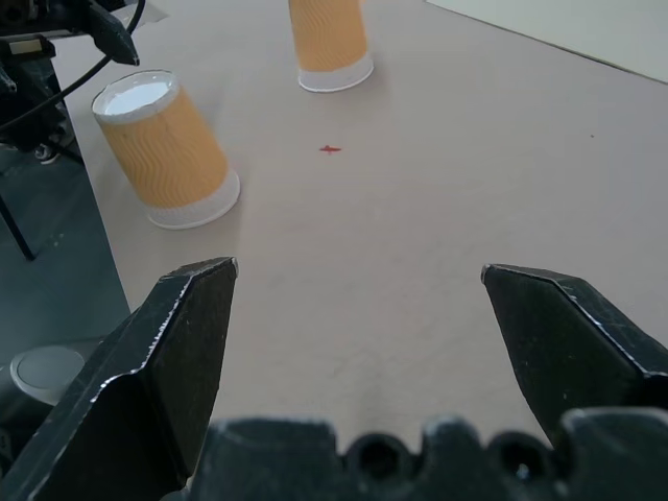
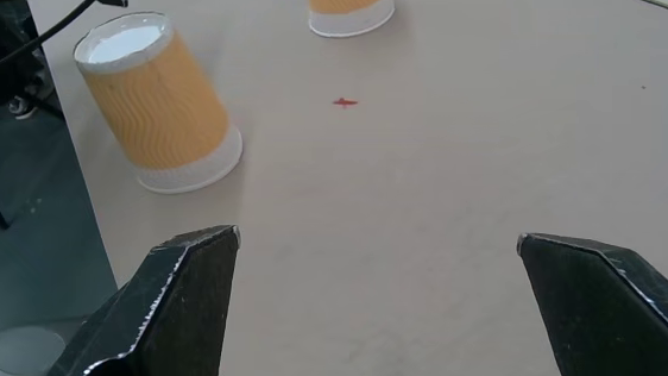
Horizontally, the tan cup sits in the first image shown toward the left.
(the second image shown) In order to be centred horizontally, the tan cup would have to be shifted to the right.
